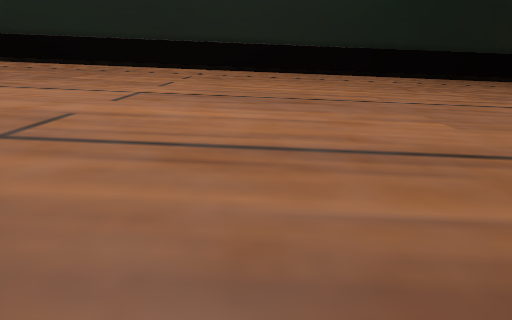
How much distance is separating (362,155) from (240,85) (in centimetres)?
56.3

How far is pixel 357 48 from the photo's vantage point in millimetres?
1339

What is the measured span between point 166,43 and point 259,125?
1173 millimetres

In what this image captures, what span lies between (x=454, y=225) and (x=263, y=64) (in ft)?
4.27

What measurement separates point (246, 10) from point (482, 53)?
103.9 cm

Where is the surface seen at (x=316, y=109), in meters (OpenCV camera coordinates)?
(0.091, -0.076, 0.463)

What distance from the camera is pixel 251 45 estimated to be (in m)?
1.34

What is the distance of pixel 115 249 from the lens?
0.12m

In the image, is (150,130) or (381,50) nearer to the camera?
(150,130)

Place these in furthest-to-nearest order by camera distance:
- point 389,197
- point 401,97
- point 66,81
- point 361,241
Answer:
1. point 66,81
2. point 401,97
3. point 389,197
4. point 361,241

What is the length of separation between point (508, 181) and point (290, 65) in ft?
4.05

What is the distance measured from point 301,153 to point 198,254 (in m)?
0.15

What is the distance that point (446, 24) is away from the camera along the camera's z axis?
1322mm

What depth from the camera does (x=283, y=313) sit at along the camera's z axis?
0.309 ft

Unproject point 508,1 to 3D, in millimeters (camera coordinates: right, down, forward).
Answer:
(1056, -663, 1290)

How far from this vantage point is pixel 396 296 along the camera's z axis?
0.10 metres

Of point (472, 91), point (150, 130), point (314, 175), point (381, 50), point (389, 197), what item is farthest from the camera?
point (381, 50)

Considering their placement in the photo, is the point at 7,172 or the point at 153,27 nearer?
the point at 7,172

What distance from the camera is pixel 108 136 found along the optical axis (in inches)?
10.87

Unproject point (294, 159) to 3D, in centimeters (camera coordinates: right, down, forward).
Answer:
(2.9, 0.0, 23.5)

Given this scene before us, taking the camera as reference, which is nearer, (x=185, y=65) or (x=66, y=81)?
(x=66, y=81)

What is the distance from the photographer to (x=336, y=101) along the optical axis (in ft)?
1.83

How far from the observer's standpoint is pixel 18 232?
0.425 ft
